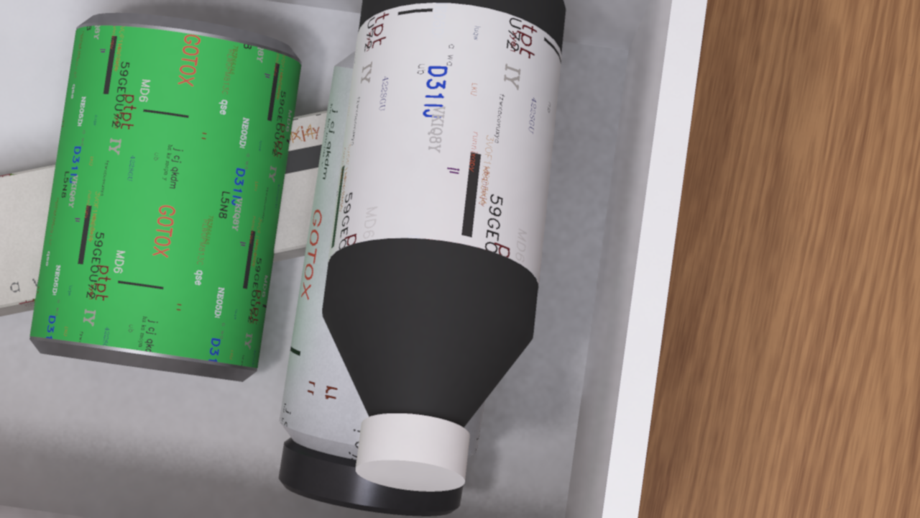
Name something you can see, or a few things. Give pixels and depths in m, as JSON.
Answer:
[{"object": "bottle", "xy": [440, 221], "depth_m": 0.682}]

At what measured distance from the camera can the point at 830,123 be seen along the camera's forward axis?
0.864 metres

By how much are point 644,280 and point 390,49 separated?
0.113 meters

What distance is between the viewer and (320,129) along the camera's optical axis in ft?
2.701

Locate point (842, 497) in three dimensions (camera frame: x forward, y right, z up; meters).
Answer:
(0.856, 0.129, -0.081)

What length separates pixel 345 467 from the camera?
771 millimetres

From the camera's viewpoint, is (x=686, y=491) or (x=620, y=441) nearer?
(x=620, y=441)

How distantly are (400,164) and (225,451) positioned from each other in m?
0.198

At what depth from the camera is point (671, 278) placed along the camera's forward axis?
86.1cm

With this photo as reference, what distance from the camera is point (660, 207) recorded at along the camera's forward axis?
641 mm

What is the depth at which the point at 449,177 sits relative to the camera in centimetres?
68.6

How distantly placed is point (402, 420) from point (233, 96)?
159 mm

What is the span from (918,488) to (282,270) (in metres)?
0.228

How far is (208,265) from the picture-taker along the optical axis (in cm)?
78.9

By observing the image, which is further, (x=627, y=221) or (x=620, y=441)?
(x=627, y=221)

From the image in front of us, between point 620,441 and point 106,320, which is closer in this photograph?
point 620,441

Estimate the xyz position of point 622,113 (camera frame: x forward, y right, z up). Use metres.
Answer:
(0.840, 0.054, 0.048)

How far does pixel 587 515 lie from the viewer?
70.8 centimetres
